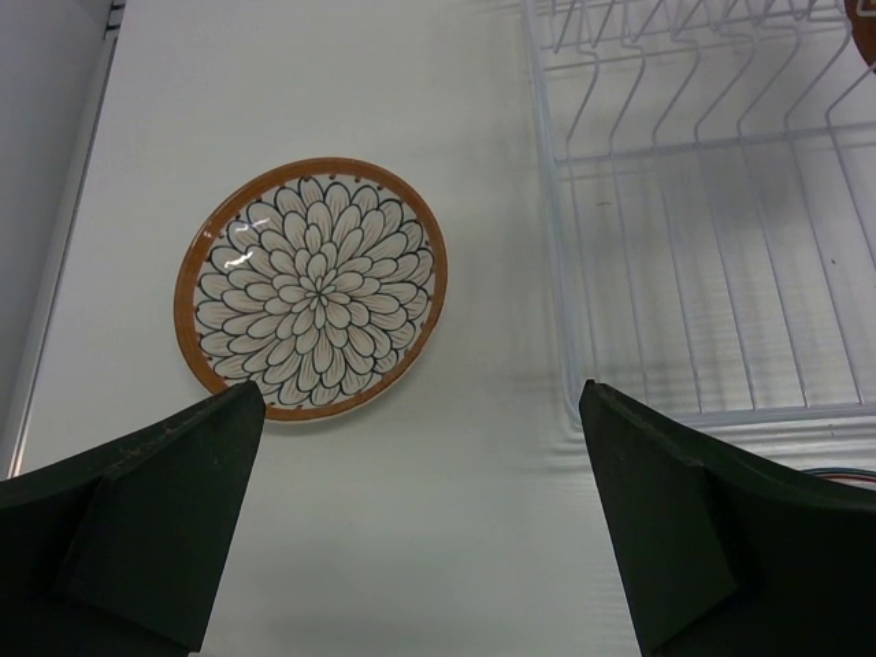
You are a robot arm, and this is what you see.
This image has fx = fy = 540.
From the fingertips, the nearer of the brown-rimmed patterned plate seen at <311, 284> and the rack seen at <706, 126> is the brown-rimmed patterned plate.
